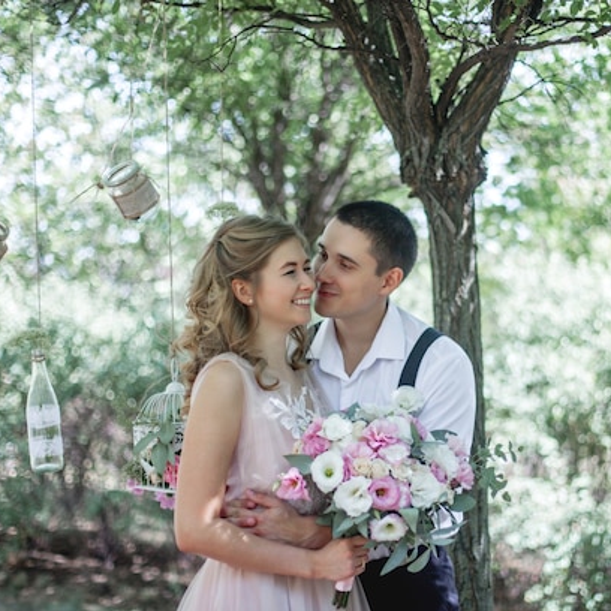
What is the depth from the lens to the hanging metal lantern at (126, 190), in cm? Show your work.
Opposite edges: (114, 165), (146, 212)
Real size across the line of sight ≈ 20.0 cm
Size in pixels = √((146 − 114)² + (212 − 165)²) = 57 px
Focal length ≈ 990 px
Distance from the camera = focal length × real size ÷ size in pixels = 990 × 20.0 ÷ 57 = 347.4 cm
